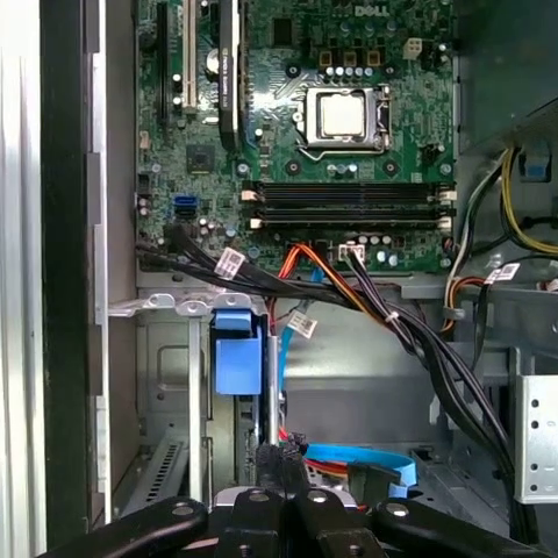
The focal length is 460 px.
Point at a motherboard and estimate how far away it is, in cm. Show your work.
Location: (295, 116)
Edge pixels: (138, 136), (452, 136)
Size in the image = 452 − 138 = 314 px
Actual size ≈ 24.3 cm
Distance = focal length × actual size ÷ size in the image = 460 × 24.3 ÷ 314 = 35.6 cm
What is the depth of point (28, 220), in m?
0.372
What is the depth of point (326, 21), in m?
0.354
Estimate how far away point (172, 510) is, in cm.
10.5
